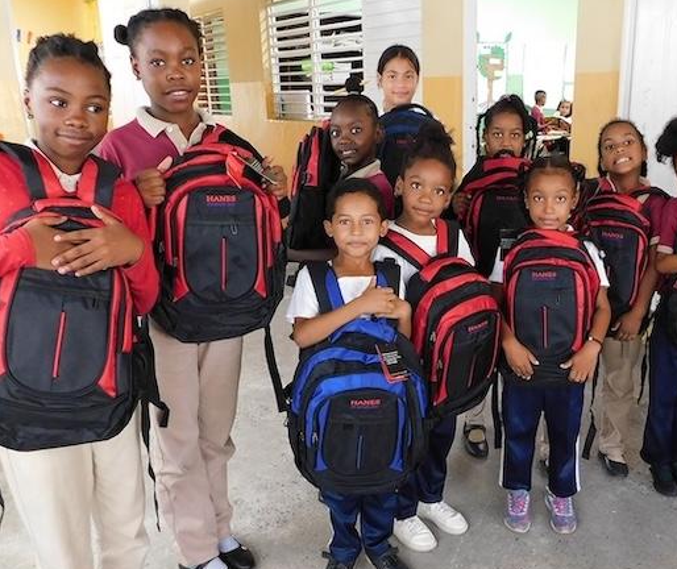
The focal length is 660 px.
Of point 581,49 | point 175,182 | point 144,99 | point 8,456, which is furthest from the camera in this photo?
point 144,99

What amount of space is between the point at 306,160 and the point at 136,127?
1.77 feet

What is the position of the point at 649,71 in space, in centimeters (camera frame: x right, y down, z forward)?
(157, -107, 335)

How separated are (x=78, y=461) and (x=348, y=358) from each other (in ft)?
2.10

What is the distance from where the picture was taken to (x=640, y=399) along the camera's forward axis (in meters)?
2.99

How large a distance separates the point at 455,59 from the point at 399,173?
289cm

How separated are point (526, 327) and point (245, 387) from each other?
1781mm

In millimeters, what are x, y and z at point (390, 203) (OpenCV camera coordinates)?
(150, -232, 1909)

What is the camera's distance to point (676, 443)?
90.2 inches

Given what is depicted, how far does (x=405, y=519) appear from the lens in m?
2.06

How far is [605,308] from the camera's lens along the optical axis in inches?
74.9

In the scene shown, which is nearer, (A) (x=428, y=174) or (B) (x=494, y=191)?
(A) (x=428, y=174)

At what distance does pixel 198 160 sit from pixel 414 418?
0.82 m

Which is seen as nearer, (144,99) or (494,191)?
(494,191)

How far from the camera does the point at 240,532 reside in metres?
2.15

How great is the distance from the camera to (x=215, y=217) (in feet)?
4.98

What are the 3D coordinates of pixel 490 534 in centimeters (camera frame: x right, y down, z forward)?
(49, 80, 209)

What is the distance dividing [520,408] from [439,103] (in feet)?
10.5

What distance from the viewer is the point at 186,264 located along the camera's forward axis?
1.53 m

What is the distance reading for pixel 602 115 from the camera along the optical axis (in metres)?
3.62

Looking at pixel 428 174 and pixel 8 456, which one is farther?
pixel 428 174

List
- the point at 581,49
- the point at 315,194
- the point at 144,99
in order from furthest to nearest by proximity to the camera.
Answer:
1. the point at 144,99
2. the point at 581,49
3. the point at 315,194

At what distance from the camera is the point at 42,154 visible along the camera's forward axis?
4.19 ft
